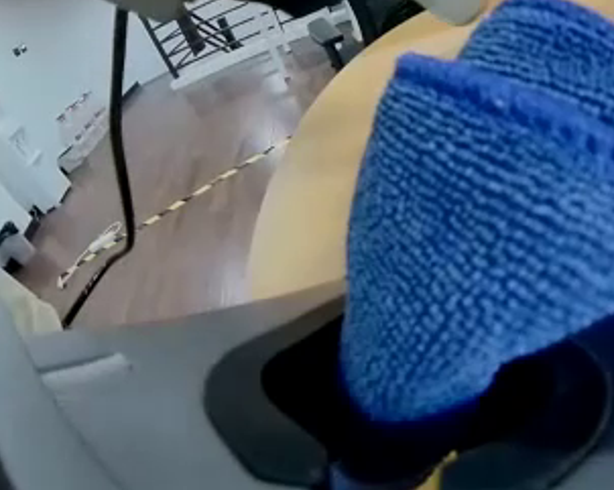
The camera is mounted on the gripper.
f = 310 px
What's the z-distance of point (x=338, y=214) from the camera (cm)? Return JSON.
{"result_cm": 23.2}

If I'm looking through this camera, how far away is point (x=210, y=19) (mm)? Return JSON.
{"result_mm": 3151}

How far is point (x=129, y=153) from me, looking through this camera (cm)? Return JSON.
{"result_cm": 284.3}

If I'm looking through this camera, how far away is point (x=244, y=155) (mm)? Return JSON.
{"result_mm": 1917}

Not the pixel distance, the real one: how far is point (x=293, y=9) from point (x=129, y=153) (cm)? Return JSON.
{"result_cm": 324.5}

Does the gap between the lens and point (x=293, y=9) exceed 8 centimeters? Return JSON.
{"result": true}

